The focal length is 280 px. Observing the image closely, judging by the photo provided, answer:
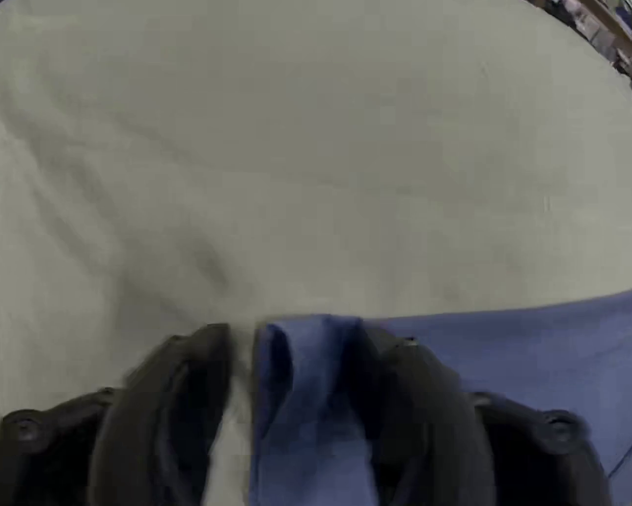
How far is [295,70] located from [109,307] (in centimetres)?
15.8

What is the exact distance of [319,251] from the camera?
0.112 meters

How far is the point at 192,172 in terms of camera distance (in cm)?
11.3

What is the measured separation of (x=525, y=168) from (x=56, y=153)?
0.947ft

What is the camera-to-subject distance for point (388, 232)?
0.391 feet

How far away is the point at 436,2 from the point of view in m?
0.225

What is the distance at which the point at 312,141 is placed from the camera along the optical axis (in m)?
0.127

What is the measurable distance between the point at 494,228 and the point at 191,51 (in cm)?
21.1

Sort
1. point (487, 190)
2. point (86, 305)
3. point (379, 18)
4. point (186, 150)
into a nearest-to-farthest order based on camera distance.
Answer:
point (86, 305) → point (186, 150) → point (487, 190) → point (379, 18)

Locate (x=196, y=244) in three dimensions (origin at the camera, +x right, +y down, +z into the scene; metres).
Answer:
(-0.048, -0.002, 0.105)

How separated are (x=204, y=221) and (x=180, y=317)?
40mm

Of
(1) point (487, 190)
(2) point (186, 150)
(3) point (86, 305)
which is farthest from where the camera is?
(1) point (487, 190)

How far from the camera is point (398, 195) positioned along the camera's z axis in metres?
0.125

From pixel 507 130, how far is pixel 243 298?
19.9cm

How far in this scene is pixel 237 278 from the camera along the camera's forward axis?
104 mm

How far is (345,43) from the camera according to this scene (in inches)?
6.21

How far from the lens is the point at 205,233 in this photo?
107 millimetres

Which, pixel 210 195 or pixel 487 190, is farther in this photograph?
pixel 487 190

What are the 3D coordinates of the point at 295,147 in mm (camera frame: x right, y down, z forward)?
(-9, -49, 124)

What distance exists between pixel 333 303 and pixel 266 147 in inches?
3.01

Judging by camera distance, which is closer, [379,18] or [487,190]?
[487,190]

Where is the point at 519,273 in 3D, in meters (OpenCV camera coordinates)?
(0.107, 0.015, 0.124)
